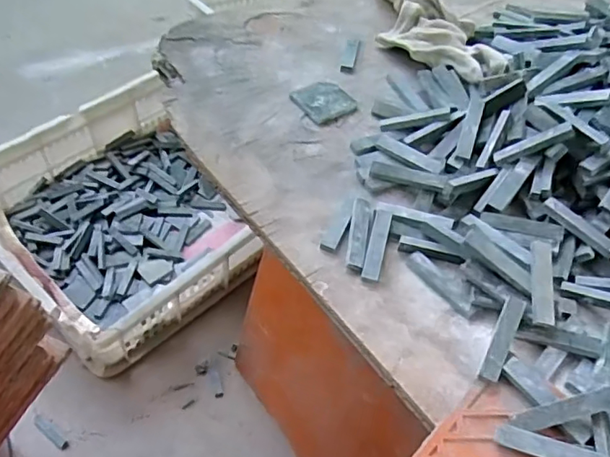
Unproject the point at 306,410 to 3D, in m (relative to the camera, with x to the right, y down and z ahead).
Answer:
(0.001, 0.231, 0.709)

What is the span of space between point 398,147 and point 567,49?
0.195 meters

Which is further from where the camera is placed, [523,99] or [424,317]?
[523,99]

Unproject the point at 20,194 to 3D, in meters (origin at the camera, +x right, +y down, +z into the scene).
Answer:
(-0.448, -0.054, 0.859)

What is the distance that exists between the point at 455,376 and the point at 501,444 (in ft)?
0.176

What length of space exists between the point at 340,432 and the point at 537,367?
0.318 m

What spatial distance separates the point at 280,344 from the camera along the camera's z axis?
700 millimetres

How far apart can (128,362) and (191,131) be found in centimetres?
45.0

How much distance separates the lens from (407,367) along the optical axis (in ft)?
1.281

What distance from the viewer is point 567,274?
16.73 inches

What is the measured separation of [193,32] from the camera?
1.843ft

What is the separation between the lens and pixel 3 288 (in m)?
0.390

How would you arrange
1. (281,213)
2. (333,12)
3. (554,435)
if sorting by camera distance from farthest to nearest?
(333,12), (281,213), (554,435)

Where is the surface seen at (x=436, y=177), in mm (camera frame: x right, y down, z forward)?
(106, -41, 459)

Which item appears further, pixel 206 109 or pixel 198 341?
pixel 198 341

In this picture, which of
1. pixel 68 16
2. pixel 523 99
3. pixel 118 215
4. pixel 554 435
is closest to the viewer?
pixel 554 435

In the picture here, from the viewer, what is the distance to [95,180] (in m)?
0.905

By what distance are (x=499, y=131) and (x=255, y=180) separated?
21.0 cm

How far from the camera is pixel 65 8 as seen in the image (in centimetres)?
112.3

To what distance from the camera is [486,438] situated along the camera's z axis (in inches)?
14.07

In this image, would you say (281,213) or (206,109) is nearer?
(281,213)

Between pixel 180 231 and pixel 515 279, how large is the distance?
63.4 cm

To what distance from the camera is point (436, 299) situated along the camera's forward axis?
42.0 centimetres
